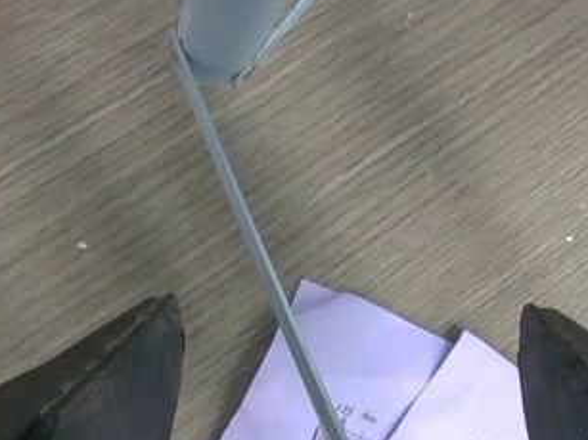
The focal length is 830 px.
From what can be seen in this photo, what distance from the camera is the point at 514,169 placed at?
10.11 inches

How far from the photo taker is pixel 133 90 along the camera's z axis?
0.24 metres

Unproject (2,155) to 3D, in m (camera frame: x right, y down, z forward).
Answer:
(-0.078, -0.017, 0.229)

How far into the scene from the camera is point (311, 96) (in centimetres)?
24.6

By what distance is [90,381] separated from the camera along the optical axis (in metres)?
0.10

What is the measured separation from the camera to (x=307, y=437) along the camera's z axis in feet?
0.78

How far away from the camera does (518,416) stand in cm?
25.0

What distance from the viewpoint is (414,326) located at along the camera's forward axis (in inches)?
9.67

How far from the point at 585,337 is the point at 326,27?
15.3 centimetres

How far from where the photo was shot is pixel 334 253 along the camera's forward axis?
9.62 inches

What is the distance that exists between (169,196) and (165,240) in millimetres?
12

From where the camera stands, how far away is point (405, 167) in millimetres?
250

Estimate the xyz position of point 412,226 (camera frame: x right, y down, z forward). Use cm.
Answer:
(3.7, 0.2, 24.9)

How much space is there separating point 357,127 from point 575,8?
86mm

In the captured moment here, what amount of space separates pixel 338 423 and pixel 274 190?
0.07 m

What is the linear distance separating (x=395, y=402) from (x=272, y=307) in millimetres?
46

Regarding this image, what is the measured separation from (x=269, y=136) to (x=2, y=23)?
7.8cm

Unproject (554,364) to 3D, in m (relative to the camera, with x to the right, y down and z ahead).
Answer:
(0.038, 0.021, 0.119)
